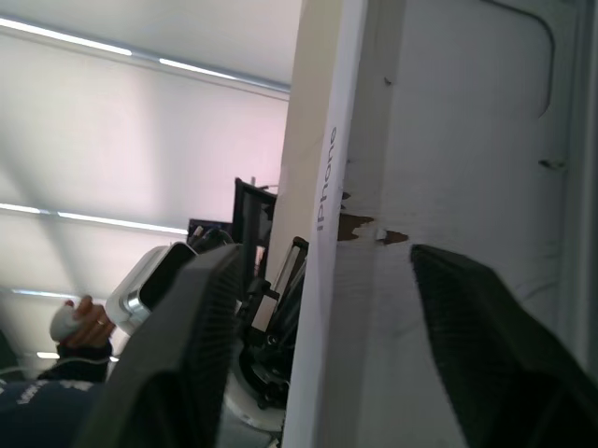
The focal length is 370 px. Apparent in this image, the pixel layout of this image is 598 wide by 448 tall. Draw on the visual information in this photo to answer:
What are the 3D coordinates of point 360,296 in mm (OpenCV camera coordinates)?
(17, 19, 97)

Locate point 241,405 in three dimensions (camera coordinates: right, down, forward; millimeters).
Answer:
(-29, 104, 208)

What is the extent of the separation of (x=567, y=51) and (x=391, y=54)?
0.205 ft

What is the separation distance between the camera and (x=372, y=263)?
98mm

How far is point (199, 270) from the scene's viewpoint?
0.09 m

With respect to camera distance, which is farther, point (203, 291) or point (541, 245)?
point (541, 245)

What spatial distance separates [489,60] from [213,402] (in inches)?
4.82

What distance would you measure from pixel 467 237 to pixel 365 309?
0.04 m

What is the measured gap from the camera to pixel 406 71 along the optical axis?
107mm

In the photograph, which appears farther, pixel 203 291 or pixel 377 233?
pixel 377 233

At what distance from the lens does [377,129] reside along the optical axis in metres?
0.10

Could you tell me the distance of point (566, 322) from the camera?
0.347ft

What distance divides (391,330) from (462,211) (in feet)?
0.15

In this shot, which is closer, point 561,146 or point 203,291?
point 203,291

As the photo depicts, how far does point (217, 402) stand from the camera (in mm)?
77

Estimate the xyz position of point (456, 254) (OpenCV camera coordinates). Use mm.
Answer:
(45, 9, 101)

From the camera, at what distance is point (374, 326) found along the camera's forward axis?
9.6 cm

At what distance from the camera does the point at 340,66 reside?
112mm

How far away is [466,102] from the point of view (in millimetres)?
112

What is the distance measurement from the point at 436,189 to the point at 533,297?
4.5 centimetres

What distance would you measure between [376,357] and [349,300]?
16mm
